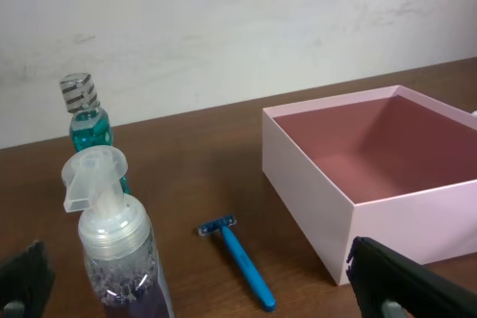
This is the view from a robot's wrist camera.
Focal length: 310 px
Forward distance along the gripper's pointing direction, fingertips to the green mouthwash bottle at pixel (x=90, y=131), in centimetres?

20.9 centimetres

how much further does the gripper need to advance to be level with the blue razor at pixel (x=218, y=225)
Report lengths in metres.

0.195 metres

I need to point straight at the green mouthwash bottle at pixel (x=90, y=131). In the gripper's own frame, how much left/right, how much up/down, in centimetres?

left: 11.0 centimetres, down: 4.9 centimetres

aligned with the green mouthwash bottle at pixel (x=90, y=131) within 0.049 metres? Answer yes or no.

no

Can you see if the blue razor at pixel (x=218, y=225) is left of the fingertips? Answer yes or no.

no

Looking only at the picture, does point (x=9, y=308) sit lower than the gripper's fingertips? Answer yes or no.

yes

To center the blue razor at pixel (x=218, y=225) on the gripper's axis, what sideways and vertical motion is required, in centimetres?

right: 1.7 centimetres, down: 15.4 centimetres

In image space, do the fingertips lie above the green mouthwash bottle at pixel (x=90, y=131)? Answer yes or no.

no

